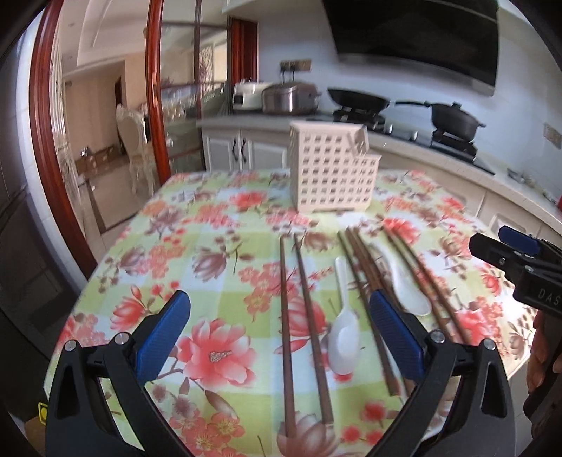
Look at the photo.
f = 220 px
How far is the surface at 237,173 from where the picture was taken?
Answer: 553 mm
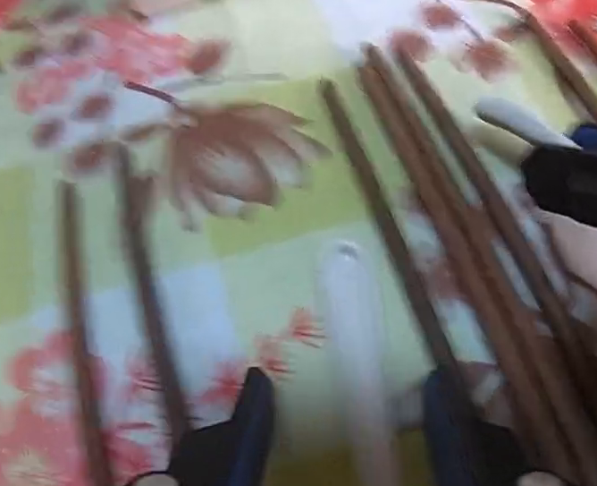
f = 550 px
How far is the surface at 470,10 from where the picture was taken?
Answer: 197 mm
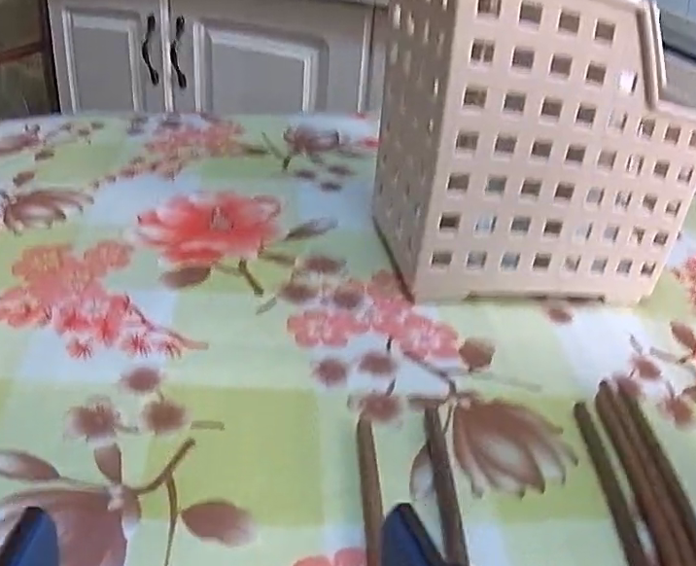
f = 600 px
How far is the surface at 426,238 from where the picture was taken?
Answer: 248 mm
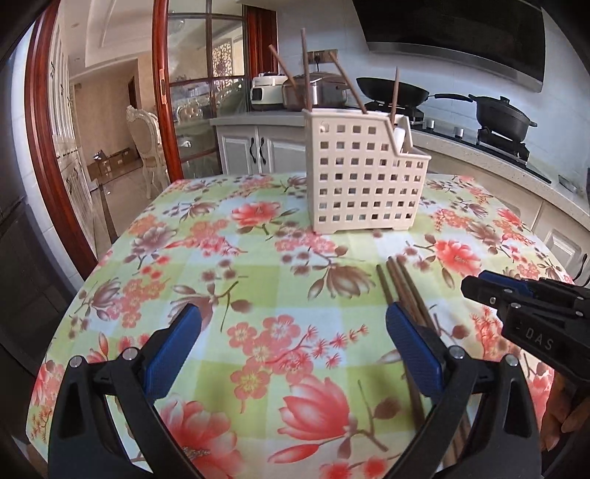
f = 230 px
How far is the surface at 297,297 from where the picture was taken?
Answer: 210 mm
